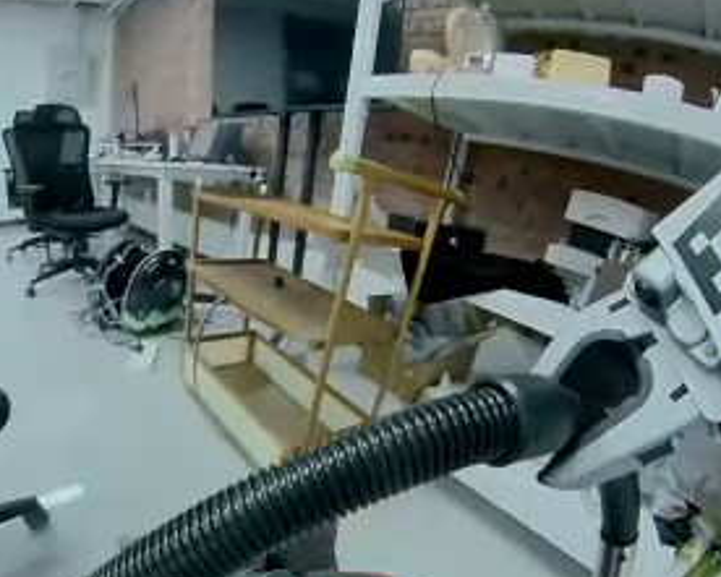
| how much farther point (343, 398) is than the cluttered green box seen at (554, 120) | cluttered green box not found |
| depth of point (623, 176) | 4 ft |
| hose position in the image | (288, 497) |
